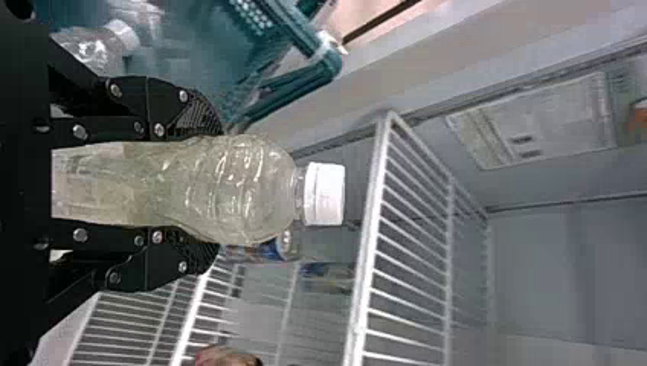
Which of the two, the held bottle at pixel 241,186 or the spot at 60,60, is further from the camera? the held bottle at pixel 241,186
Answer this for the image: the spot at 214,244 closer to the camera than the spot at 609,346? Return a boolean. true
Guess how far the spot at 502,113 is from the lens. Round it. 35 cm
